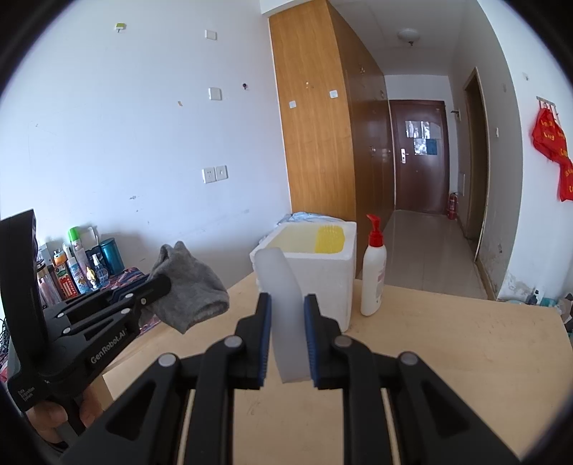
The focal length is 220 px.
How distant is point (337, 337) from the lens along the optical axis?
0.254 feet

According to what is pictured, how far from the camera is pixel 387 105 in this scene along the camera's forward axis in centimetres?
277.5

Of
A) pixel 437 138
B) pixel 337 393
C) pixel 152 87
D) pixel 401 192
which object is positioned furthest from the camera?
pixel 401 192

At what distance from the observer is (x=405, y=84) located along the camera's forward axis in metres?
2.600

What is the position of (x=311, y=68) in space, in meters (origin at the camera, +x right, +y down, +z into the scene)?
(0.185, -1.354, 1.286)

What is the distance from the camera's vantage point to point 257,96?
1351 millimetres

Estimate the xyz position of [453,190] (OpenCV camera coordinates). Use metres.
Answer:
(2.816, -0.894, 2.865)

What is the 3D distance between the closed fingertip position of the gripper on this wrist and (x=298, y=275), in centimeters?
21.5

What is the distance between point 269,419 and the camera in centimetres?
23.0

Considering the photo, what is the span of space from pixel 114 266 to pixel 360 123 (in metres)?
1.919

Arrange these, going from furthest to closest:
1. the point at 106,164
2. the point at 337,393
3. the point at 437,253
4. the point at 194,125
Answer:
1. the point at 437,253
2. the point at 194,125
3. the point at 106,164
4. the point at 337,393

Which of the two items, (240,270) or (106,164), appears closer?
(106,164)

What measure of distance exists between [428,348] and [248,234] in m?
1.344

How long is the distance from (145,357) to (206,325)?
161 millimetres

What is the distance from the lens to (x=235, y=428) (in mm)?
215

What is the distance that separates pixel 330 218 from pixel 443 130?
293.6cm

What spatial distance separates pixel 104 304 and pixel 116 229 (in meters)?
0.891

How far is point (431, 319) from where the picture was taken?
0.354 meters

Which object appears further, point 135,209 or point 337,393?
point 135,209

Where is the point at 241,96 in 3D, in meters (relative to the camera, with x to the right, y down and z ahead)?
(-0.314, -1.012, 1.236)

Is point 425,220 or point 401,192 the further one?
point 401,192

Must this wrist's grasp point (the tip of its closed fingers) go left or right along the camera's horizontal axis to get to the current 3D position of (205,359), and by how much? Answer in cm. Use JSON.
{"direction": "left", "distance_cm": 2.9}

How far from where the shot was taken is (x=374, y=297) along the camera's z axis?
39.2 centimetres

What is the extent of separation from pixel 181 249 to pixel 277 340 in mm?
131

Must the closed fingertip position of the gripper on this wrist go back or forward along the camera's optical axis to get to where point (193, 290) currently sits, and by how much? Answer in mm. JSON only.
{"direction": "forward", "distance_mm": 58}

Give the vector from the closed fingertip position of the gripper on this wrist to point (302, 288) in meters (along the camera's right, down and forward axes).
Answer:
(0.023, 0.035, 0.218)

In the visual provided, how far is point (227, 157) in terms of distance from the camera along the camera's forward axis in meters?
1.259
